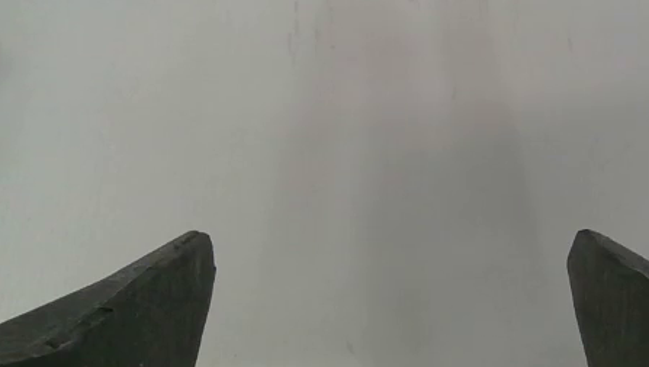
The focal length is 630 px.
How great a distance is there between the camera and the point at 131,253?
0.844 ft

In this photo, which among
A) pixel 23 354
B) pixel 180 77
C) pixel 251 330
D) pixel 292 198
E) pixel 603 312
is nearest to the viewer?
pixel 23 354

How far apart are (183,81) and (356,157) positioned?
0.093 m

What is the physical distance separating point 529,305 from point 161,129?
0.172 m

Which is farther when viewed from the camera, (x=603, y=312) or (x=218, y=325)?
(x=218, y=325)

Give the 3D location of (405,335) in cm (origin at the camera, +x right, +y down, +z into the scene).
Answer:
(2.9, 5.4, 22.0)

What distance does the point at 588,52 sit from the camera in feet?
0.851

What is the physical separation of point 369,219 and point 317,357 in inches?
2.18

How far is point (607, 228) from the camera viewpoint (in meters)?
0.222

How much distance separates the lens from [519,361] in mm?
207

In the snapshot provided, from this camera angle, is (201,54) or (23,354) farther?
(201,54)

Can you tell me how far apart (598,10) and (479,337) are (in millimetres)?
159

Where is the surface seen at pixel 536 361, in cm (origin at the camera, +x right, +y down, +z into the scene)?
(7.2, 6.1, 20.6)

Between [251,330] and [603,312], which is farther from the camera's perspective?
[251,330]

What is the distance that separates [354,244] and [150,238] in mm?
83

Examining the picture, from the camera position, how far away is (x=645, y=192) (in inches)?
8.87

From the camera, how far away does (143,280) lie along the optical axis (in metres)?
0.112

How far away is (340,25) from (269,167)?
79 mm

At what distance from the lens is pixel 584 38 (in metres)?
0.264

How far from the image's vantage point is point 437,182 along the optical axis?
24.5cm

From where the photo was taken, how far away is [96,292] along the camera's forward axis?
0.353 feet

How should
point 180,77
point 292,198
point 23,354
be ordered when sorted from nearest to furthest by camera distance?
point 23,354 < point 292,198 < point 180,77

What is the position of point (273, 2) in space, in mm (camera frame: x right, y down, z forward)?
(-24, -88, 308)
